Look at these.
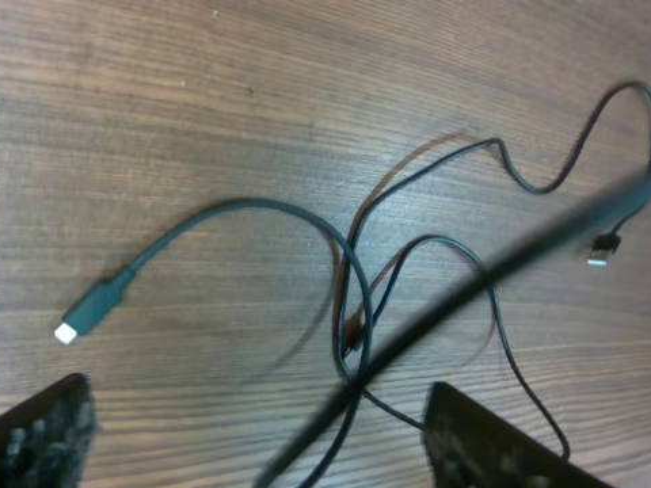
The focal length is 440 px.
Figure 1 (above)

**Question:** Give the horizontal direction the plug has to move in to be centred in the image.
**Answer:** Left.

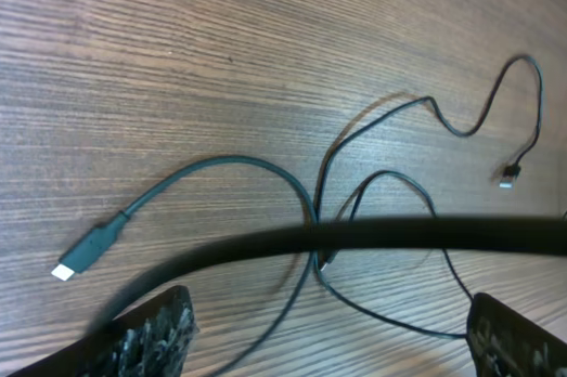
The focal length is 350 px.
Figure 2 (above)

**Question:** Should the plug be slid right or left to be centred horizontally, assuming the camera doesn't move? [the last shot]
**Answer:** Right.

